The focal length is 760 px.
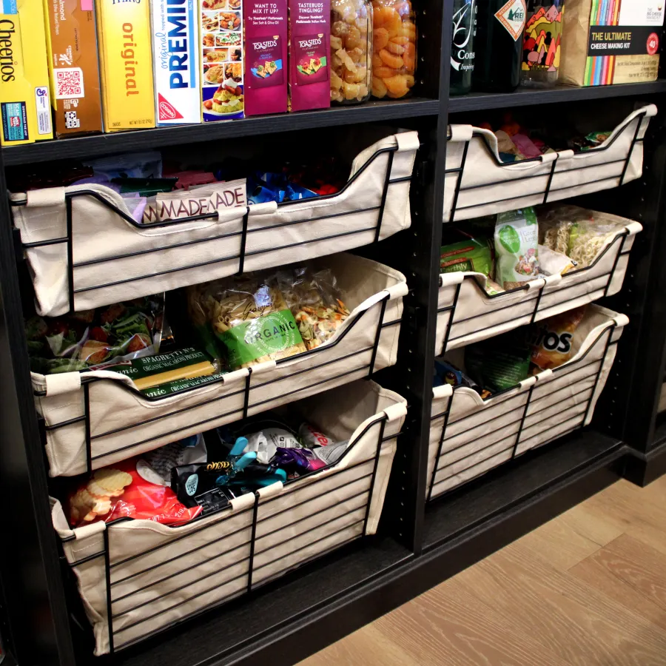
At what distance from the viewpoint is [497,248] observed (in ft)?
5.37

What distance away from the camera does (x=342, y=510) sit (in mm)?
1500

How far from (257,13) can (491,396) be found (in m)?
0.97

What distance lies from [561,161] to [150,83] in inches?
35.5

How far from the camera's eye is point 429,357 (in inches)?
58.0

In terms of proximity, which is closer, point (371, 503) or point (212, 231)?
point (212, 231)

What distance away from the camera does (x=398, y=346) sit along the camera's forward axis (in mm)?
1521

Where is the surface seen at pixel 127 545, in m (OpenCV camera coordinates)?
(-0.32, 0.33, 1.19)

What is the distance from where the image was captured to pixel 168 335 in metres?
1.31

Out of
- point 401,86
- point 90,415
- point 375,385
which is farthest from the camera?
point 375,385

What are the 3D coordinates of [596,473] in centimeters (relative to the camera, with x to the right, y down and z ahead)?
(69, 37, 199)

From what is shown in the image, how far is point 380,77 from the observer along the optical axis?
4.23ft

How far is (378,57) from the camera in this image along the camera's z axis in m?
1.28

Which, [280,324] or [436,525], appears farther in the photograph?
[436,525]

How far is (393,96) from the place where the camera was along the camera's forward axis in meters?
1.30

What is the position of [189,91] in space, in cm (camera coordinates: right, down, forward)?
(-20, -33, 104)

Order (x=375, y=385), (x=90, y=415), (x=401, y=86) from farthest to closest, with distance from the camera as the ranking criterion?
(x=375, y=385)
(x=401, y=86)
(x=90, y=415)

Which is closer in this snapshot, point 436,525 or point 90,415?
point 90,415

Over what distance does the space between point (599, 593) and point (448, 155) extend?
3.40 feet

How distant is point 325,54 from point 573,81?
0.64 metres

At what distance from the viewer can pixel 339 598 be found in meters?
1.53

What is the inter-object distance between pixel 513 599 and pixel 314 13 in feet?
4.14

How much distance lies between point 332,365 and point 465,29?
2.07 feet
